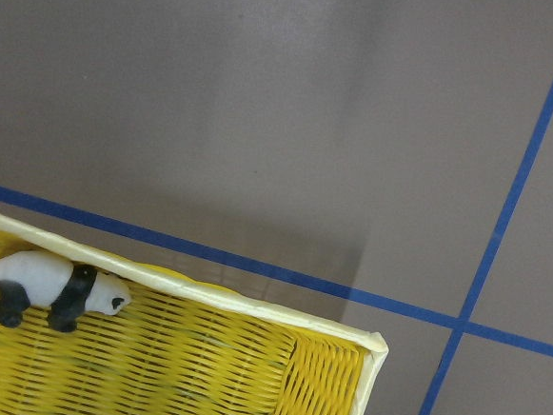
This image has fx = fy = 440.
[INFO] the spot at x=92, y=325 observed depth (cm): 30.5
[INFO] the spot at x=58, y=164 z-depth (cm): 29.5
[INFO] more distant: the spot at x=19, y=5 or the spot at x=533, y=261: spot at x=533, y=261
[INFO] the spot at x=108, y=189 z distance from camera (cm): 30.3
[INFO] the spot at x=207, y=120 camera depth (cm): 30.6
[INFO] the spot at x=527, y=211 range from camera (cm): 35.9
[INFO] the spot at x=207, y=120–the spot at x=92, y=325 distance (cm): 16.4
